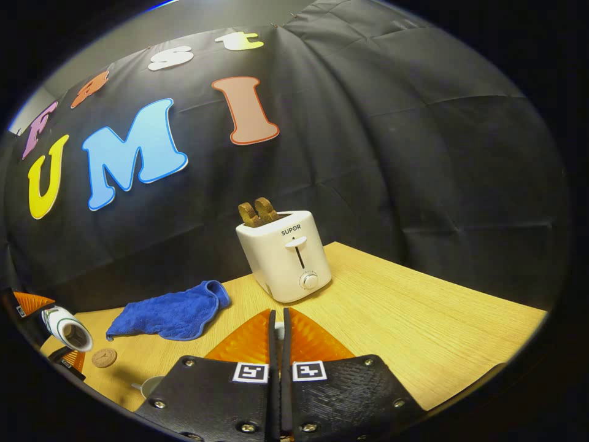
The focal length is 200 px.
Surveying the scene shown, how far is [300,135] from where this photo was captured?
60.2 centimetres

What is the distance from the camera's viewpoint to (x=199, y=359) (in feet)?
0.19

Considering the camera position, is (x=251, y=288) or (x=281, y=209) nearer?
(x=251, y=288)

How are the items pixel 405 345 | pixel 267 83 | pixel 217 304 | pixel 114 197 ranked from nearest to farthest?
1. pixel 405 345
2. pixel 217 304
3. pixel 114 197
4. pixel 267 83

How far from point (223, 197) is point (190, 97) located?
405mm

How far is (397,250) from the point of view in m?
0.52

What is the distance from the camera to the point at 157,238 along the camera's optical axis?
0.43 meters

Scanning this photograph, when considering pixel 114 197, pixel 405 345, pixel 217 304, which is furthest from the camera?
pixel 114 197

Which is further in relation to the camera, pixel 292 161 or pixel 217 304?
pixel 292 161

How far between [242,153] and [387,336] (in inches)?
22.96

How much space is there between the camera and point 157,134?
404 millimetres

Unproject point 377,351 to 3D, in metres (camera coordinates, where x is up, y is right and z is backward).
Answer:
(-0.164, 0.100, -0.160)

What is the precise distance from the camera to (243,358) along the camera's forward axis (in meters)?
0.07

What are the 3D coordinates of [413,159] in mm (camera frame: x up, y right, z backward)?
(174, 302, -401)

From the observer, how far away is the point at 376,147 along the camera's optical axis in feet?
1.56

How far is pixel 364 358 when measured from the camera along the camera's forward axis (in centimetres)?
6.3

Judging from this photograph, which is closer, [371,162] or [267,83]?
[371,162]

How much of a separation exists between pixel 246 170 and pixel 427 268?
23.72 inches

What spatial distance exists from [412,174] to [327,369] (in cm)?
50.2

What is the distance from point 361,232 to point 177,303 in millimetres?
566

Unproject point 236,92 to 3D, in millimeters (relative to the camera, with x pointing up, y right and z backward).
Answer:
(495, -178, -503)

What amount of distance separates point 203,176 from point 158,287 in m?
0.39

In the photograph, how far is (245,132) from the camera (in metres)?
0.53
